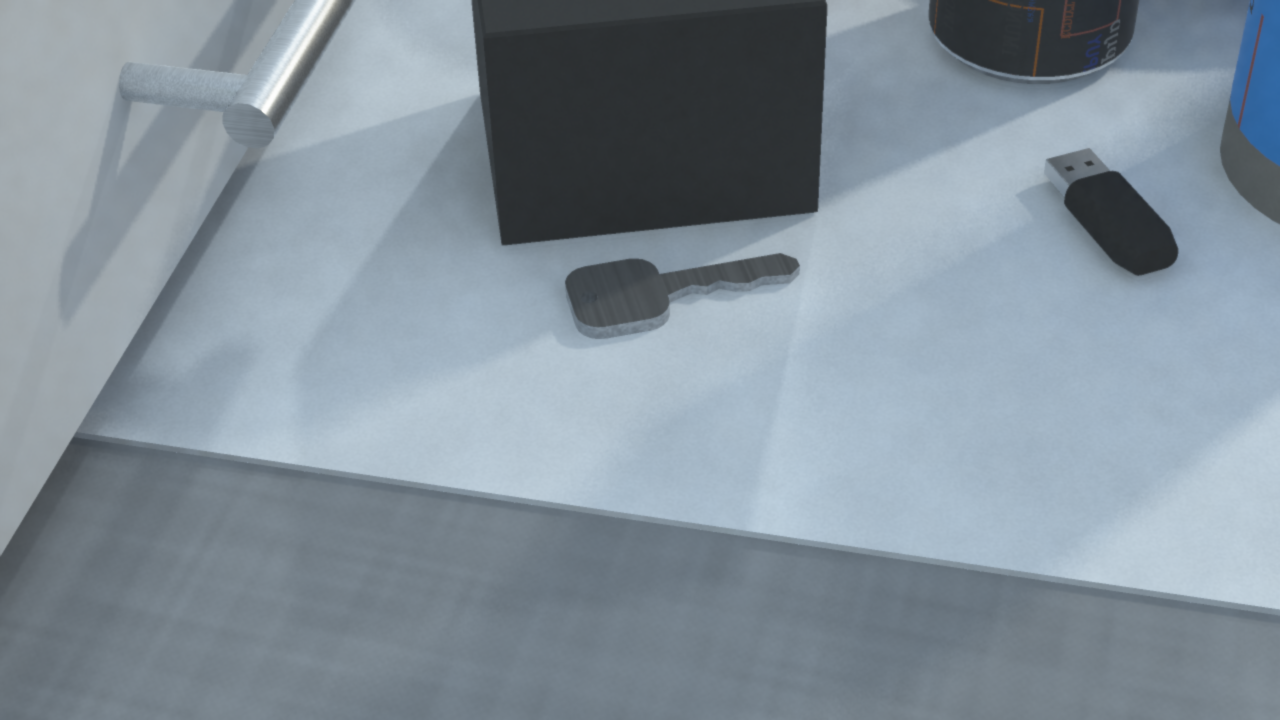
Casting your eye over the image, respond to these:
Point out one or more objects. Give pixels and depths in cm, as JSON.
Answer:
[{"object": "key", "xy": [651, 293], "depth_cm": 45.6}]

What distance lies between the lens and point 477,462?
42.3 centimetres

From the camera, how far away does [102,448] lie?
0.431 metres

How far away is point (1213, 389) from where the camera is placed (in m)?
0.434

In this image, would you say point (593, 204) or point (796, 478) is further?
point (593, 204)

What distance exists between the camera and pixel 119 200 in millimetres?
419

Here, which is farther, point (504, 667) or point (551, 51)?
point (551, 51)

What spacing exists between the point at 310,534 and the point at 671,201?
0.120 meters

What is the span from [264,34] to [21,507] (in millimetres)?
142

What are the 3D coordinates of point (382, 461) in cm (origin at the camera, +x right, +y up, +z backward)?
(-5.4, -2.1, -42.3)

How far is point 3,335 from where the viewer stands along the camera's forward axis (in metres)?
0.378

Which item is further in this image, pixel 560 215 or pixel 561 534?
pixel 560 215

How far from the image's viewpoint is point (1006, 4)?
50.0cm

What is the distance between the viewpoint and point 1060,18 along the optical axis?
1.639 feet

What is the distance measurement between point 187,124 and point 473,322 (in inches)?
3.01

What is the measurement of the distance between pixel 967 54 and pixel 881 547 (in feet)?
0.542

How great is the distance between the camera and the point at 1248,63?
1.535 feet

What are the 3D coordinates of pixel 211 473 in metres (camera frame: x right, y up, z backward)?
(-0.090, -0.024, -0.424)
